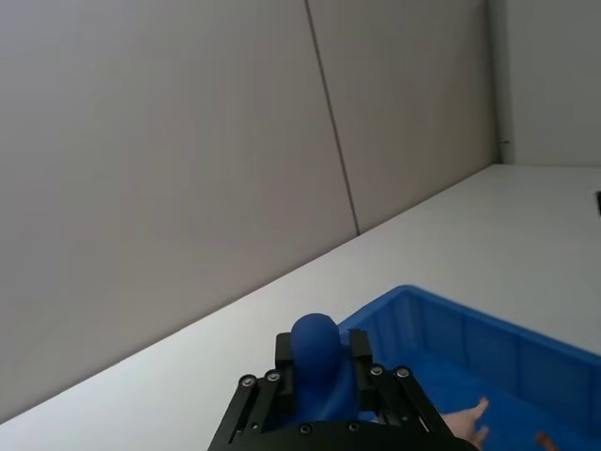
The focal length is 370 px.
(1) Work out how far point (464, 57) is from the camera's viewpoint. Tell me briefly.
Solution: It's roughly 0.751 metres from the lens.
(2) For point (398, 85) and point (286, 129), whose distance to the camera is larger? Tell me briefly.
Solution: Point (398, 85).
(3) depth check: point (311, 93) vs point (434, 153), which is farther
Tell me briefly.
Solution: It would be point (434, 153).
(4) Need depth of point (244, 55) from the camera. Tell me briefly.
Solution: The depth is 0.519 metres.
